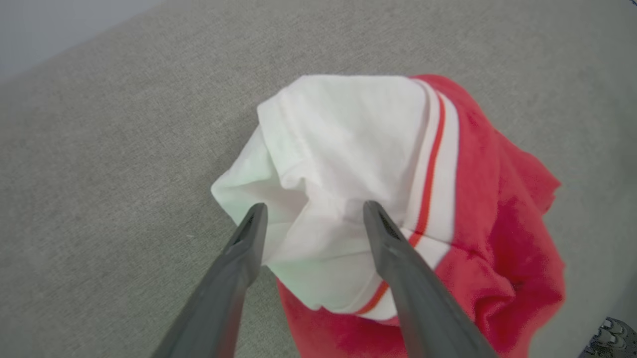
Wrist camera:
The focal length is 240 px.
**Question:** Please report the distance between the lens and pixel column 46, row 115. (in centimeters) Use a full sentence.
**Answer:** The camera is separated from pixel column 46, row 115 by 18.2 cm.

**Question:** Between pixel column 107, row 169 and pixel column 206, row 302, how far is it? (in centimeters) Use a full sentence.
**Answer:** A string stretched from pixel column 206, row 302 to pixel column 107, row 169 would measure 17.0 cm.

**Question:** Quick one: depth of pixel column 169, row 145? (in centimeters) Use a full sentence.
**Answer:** Looking through the camera, pixel column 169, row 145 is about 18.2 cm away.

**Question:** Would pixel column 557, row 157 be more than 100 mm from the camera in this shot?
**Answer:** Yes.

